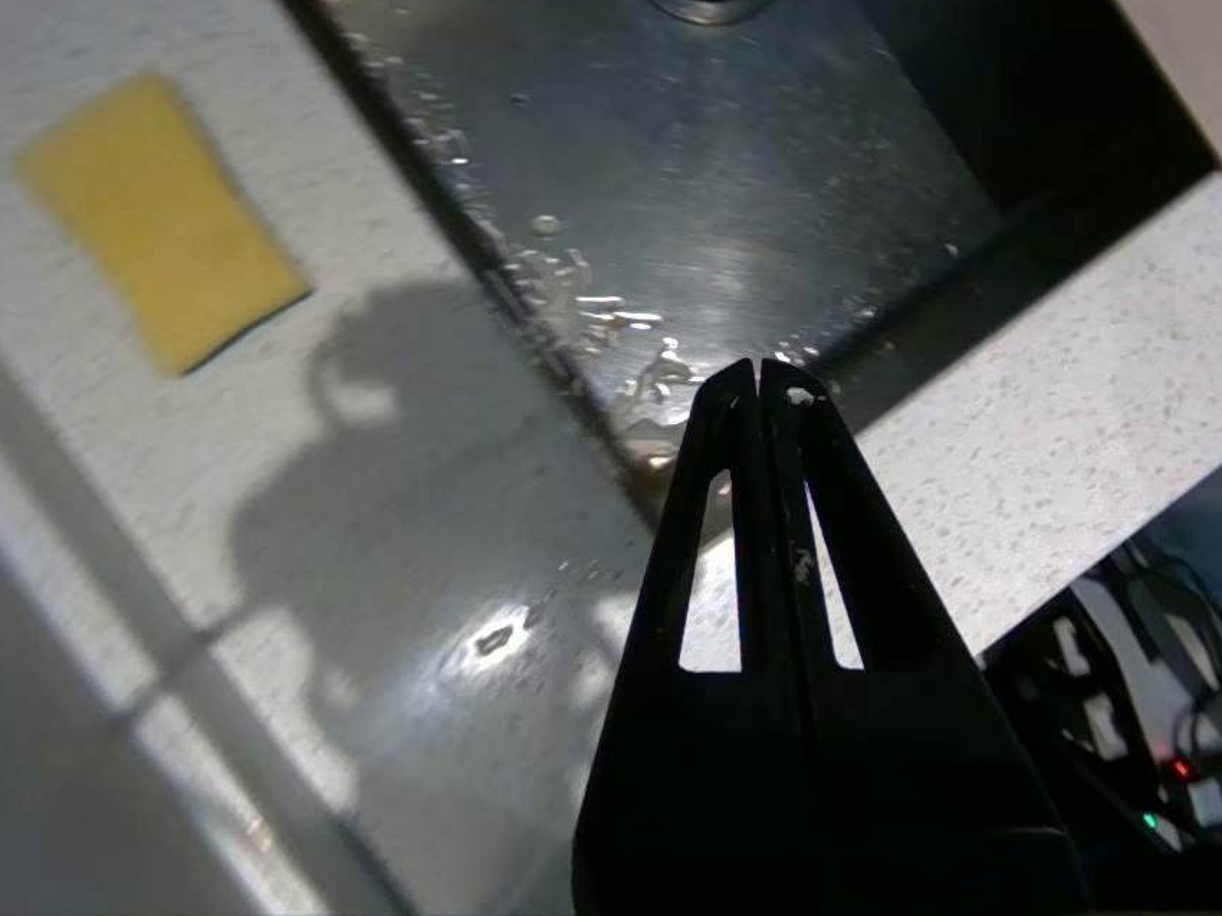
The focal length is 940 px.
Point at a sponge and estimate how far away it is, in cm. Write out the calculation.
Location: (158, 223)
Edge pixels: (81, 107), (236, 336)
Span in the image = √((236 - 81)² + (336 - 107)²) = 277 px
True span ≈ 10.2 cm
Depth = focal length × true span / span in the image = 940 × 10.2 / 277 = 34.6 cm
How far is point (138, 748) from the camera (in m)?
0.295
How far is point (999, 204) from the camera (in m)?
0.624
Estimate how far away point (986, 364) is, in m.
0.382
